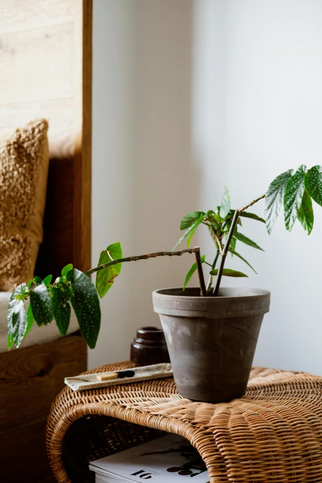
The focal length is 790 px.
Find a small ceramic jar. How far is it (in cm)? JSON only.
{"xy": [149, 346], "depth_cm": 148.3}
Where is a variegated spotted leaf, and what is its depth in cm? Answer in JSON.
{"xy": [85, 305], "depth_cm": 108.5}
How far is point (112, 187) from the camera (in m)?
1.84
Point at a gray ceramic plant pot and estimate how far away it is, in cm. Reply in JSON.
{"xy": [211, 339], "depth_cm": 124.7}
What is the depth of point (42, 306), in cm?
108.0
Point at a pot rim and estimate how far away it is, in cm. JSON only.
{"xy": [209, 298], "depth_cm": 123.1}
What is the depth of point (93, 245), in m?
1.79
